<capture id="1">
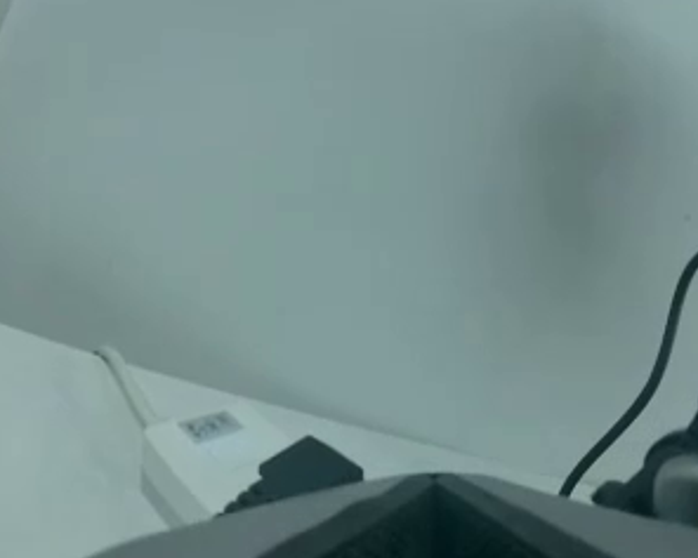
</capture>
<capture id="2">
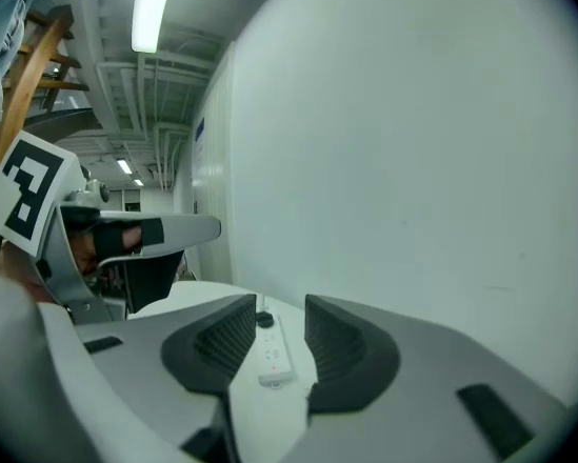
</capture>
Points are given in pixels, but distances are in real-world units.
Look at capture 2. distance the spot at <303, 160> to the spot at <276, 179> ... 0.12 m
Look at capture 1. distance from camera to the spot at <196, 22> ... 0.41 m
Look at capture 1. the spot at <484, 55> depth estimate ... 0.35 m
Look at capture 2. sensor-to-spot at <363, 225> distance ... 0.29 m
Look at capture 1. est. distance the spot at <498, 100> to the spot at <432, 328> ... 0.28 m
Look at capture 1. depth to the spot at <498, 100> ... 0.36 m
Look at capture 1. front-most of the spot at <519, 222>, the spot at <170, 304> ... the spot at <519, 222>
